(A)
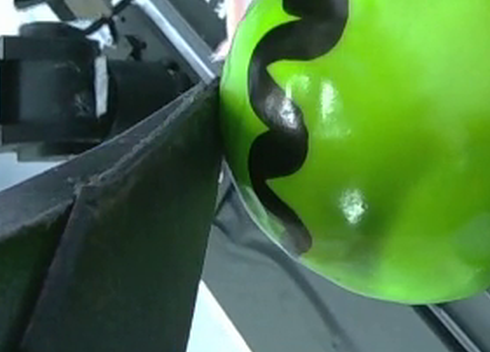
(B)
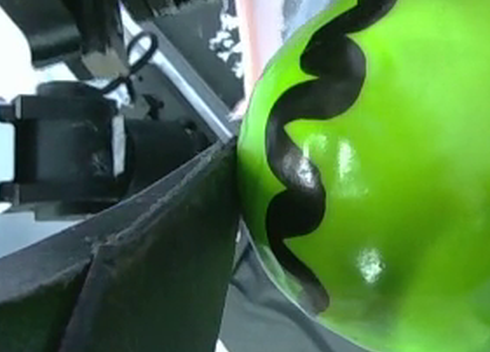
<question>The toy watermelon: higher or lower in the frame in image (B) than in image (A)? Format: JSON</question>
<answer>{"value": "lower"}</answer>
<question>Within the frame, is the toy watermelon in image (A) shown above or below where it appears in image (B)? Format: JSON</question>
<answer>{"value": "above"}</answer>
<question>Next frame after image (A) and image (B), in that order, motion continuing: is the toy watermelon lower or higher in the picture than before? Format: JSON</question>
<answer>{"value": "lower"}</answer>
